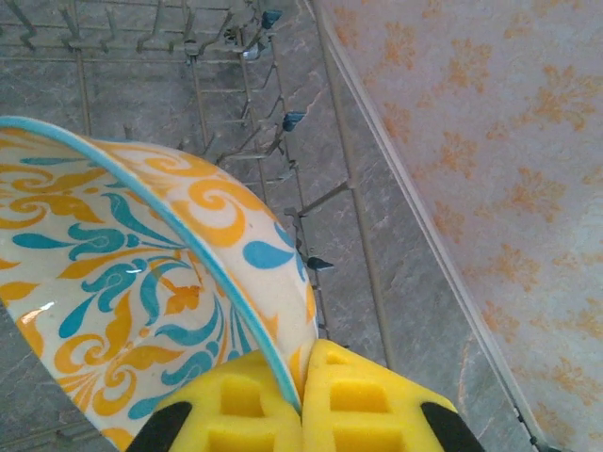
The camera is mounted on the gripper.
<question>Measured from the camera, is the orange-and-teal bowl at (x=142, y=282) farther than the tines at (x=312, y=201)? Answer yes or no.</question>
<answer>no</answer>
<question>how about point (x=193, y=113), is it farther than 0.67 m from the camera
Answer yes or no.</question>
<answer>no</answer>
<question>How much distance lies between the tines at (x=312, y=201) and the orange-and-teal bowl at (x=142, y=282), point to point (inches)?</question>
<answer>About 9.8 in, straight-line.</answer>
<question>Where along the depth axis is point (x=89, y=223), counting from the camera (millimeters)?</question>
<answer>Depth: 133 mm.</answer>
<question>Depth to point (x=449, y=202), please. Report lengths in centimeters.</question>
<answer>Approximately 45.2 cm.</answer>
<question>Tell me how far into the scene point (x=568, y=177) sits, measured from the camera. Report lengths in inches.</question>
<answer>About 12.7 in.</answer>
